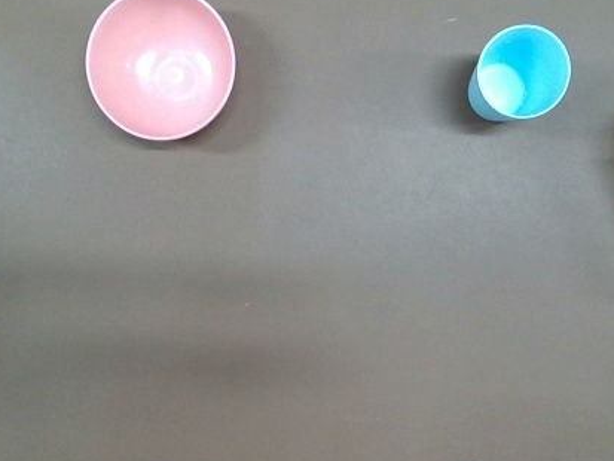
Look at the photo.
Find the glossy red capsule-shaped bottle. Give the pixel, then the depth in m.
no glossy red capsule-shaped bottle in this image

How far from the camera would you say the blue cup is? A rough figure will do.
approximately 0.54 metres

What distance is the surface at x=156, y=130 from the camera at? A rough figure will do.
approximately 0.54 metres

